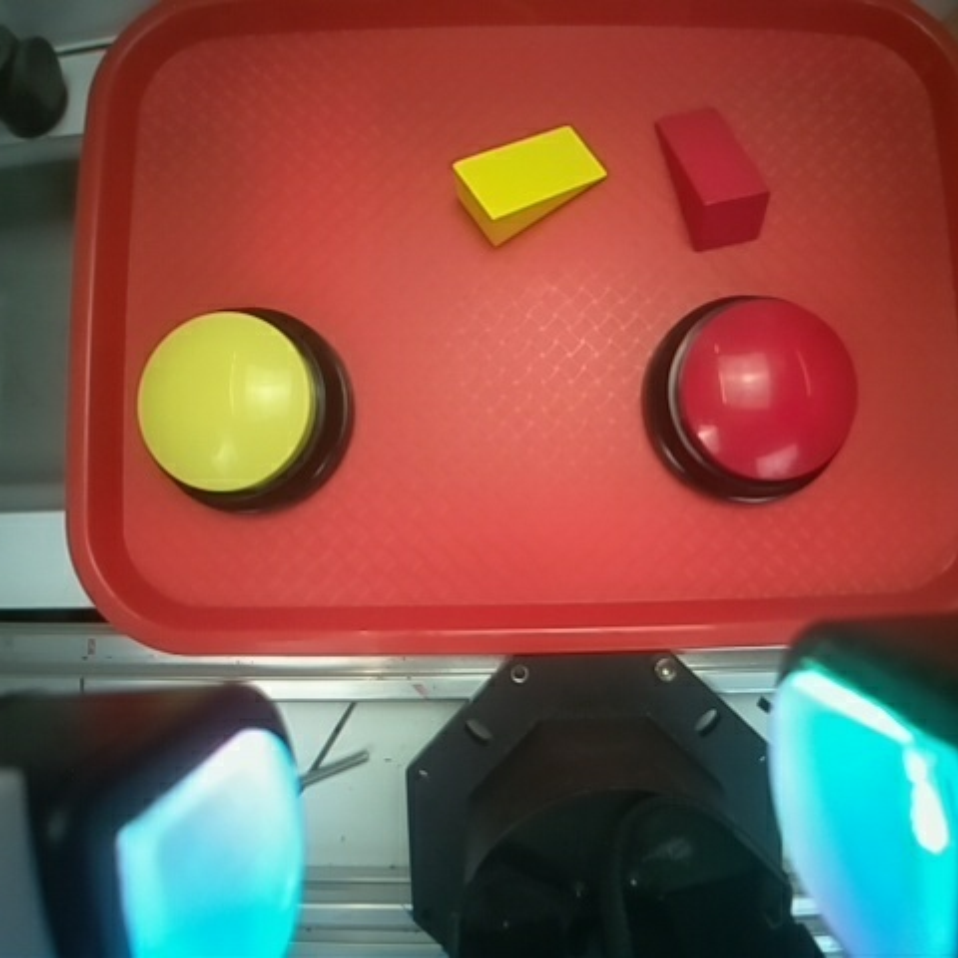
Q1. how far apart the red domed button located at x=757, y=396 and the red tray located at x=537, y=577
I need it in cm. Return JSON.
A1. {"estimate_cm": 11.7}

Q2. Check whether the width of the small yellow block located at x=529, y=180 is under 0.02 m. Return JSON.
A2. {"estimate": false}

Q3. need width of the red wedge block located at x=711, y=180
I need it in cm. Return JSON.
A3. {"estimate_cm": 3.4}

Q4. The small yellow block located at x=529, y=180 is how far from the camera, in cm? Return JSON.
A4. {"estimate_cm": 27.2}

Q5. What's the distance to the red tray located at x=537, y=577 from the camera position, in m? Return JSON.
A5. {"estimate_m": 0.283}

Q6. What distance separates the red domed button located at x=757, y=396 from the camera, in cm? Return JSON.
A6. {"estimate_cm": 25.5}

